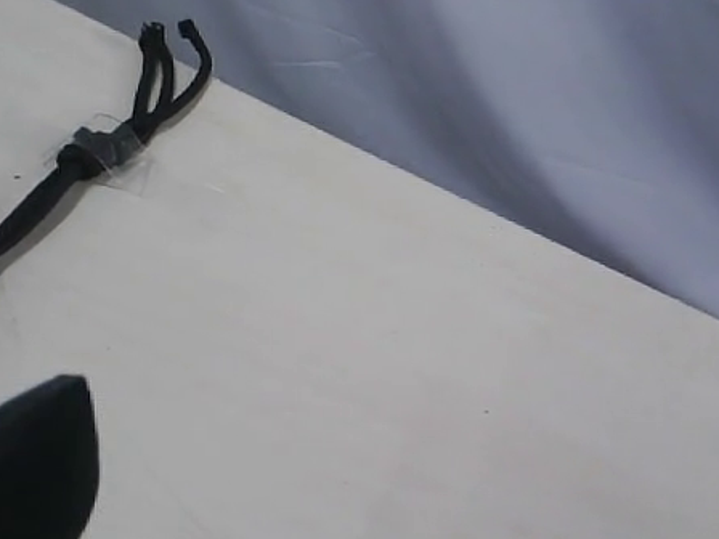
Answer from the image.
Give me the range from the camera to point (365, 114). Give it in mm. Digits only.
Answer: 911
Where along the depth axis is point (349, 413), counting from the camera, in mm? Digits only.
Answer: 422
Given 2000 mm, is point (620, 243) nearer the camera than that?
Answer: yep
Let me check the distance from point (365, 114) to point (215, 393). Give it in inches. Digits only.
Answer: 22.2
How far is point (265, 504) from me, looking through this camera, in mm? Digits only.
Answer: 382
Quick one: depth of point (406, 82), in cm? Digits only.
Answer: 86.0
